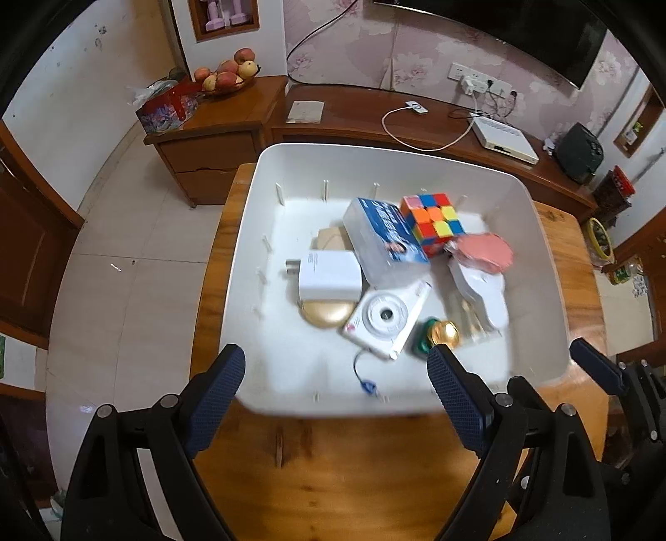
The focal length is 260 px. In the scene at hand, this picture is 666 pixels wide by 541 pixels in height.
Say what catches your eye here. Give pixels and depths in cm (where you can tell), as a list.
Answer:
- gold compact (325, 314): 23.5 cm
- blue-and-clear box (385, 239)
- white charger (329, 275): 21.8 cm
- colour cube (433, 221): 23.5 cm
- wooden counter (333, 479): 19.0 cm
- white bin (537, 233): 21.3 cm

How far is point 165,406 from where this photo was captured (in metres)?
0.07

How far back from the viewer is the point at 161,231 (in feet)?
3.31

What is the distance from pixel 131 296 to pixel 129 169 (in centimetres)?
99.3

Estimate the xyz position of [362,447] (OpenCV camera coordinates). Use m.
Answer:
(0.027, 0.161, 0.204)

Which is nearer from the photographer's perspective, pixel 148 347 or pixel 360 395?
pixel 360 395

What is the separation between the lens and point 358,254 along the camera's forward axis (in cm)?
22.8

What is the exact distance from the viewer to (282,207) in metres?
0.29

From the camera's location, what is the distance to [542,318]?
20.3cm

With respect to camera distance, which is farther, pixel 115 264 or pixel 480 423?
pixel 115 264

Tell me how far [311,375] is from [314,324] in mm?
50

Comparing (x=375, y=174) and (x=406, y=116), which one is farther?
(x=406, y=116)

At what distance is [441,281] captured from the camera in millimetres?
269

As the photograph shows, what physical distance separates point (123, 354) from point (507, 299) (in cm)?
125.9

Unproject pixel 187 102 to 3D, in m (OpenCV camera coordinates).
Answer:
(-0.493, -0.593, 0.607)

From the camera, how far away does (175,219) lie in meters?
1.03

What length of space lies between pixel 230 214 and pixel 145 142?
0.77 m

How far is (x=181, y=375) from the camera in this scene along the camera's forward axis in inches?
30.78
